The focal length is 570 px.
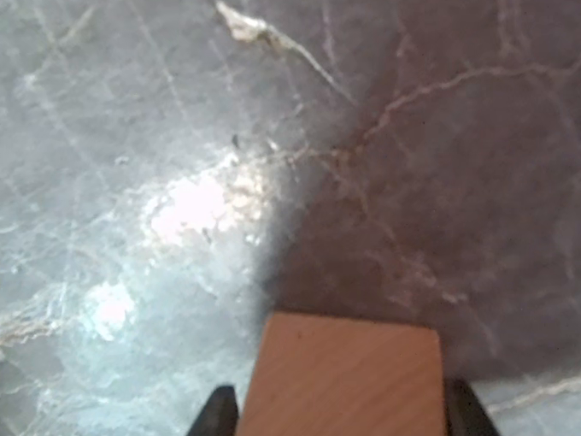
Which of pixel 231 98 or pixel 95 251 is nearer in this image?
pixel 231 98

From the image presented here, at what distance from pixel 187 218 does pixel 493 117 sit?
5.2 cm

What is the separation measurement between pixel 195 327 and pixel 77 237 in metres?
0.026

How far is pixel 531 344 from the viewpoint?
10.2 centimetres

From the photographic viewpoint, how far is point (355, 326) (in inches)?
4.04

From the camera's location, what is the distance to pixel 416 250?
0.314ft

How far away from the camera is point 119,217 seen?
10.3cm

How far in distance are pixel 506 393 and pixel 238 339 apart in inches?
1.93

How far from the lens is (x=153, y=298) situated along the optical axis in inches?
4.37

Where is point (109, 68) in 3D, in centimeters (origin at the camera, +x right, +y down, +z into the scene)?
(-2.8, -2.2, 8.8)

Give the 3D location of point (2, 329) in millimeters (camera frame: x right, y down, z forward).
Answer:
(-55, 18, 121)

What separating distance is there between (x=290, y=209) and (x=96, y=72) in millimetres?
36

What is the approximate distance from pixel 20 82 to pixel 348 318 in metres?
0.065

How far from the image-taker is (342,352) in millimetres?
98

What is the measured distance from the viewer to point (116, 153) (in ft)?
0.316

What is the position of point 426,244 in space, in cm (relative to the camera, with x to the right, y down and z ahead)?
(2.2, 0.4, 9.5)

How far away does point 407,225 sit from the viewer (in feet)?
0.307

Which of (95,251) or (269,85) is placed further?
(95,251)

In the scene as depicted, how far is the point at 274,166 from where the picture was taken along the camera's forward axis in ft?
0.303

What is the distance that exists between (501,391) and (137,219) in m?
0.070

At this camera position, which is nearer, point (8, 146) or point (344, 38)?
point (344, 38)
